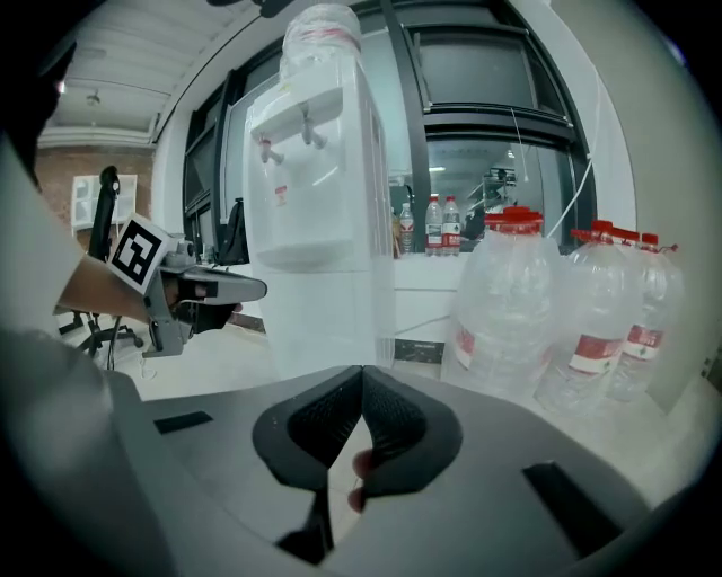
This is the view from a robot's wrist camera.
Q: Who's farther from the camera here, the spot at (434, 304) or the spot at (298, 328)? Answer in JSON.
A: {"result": "spot at (434, 304)"}
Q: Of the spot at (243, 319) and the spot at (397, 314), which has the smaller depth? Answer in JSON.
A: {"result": "spot at (397, 314)"}
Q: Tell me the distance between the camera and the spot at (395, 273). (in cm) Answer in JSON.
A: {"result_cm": 55.5}
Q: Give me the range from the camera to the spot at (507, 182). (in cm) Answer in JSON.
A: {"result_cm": 65.0}
